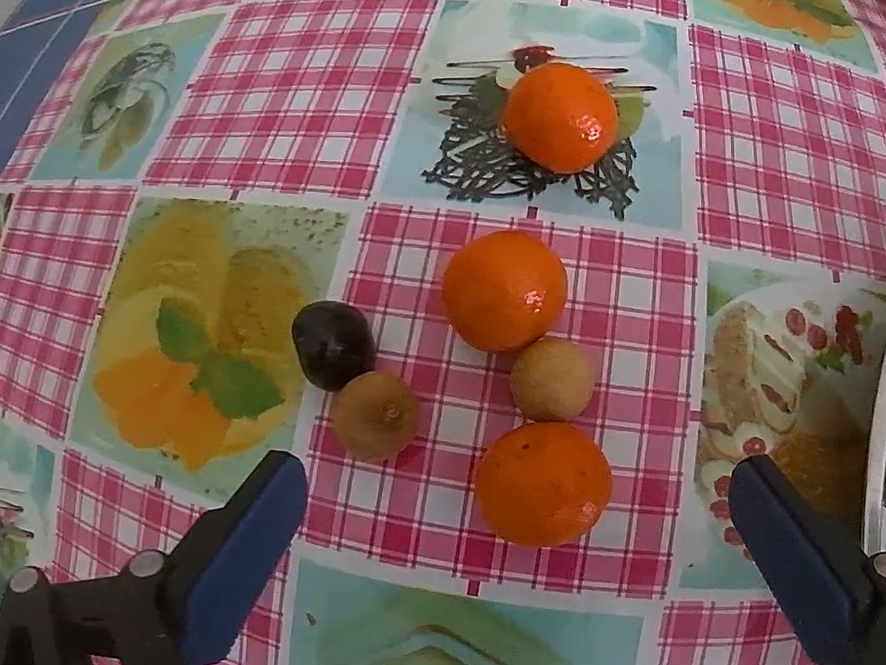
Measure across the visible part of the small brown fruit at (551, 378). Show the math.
Actual span ~ 2.4 cm
Edge pixels: (510, 378), (595, 378)
Span in pixels = 595 - 510 = 85 px
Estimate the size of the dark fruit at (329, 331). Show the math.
Actual span ~ 2.6 cm
Edge pixels: (320, 301), (347, 383)
Span in pixels = sqrt((347 - 320)**2 + (383 - 301)**2) = 86 px
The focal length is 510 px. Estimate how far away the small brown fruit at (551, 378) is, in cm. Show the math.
Depth = focal length * actual span / span in pixels = 510 * 2.4 / 85 = 14.4 cm
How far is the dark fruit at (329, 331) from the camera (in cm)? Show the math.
Depth = focal length * actual span / span in pixels = 510 * 2.6 / 86 = 15.4 cm
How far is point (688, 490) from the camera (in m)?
0.149
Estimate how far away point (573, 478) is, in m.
0.124
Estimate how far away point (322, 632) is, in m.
0.133
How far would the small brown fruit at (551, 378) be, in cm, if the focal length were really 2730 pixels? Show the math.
Depth = focal length * actual span / span in pixels = 2730 * 2.4 / 85 = 77.1 cm
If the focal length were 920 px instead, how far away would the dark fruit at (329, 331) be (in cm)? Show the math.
Depth = focal length * actual span / span in pixels = 920 * 2.6 / 86 = 27.8 cm
